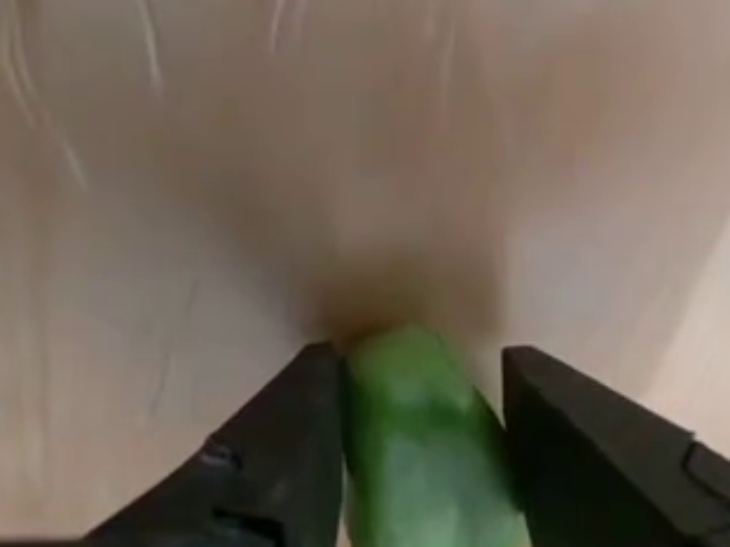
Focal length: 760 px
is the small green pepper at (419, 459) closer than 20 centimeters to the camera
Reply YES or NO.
YES
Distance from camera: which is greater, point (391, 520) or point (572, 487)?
Farther: point (391, 520)
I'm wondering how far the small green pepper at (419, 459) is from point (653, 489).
About 4.3 centimeters apart.
